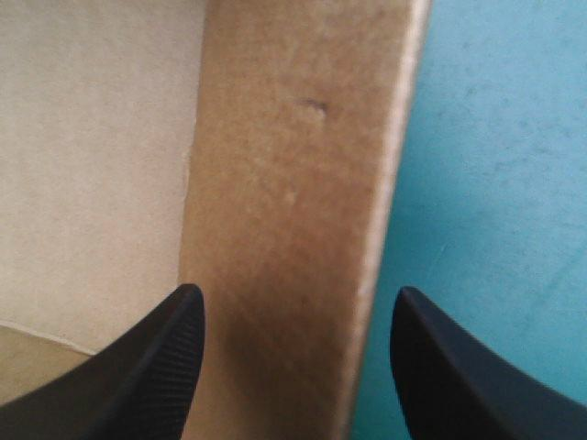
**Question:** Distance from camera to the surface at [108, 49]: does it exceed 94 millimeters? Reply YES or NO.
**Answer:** YES

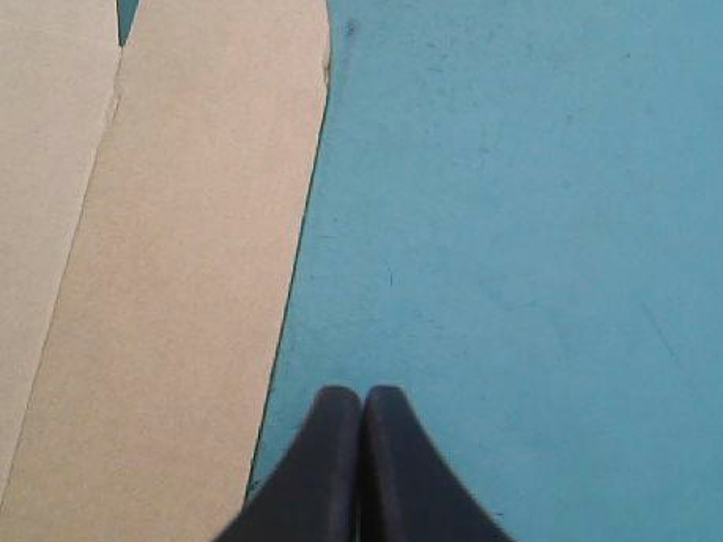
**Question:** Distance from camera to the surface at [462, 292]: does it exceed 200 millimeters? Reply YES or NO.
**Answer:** YES

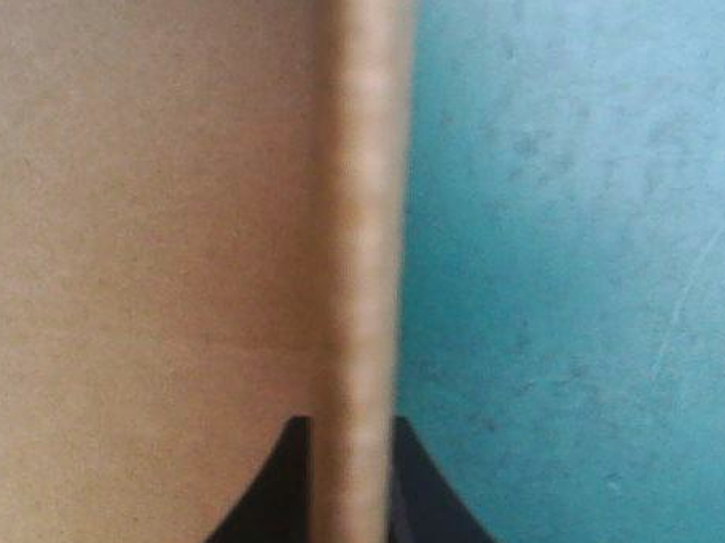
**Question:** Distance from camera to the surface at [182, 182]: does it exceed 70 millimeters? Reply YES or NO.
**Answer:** YES

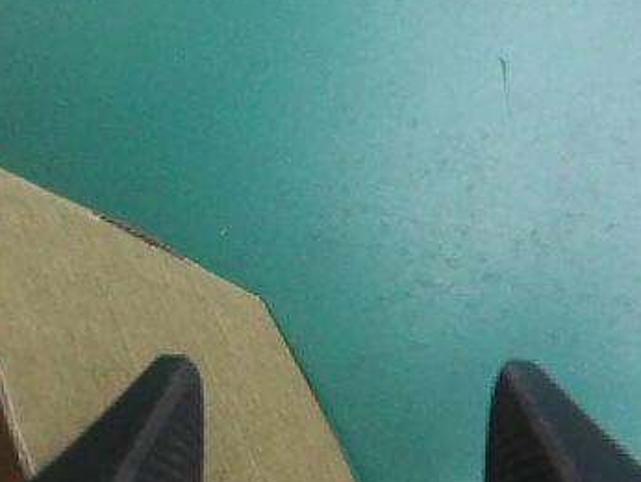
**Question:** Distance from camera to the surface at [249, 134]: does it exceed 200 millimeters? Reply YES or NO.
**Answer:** YES

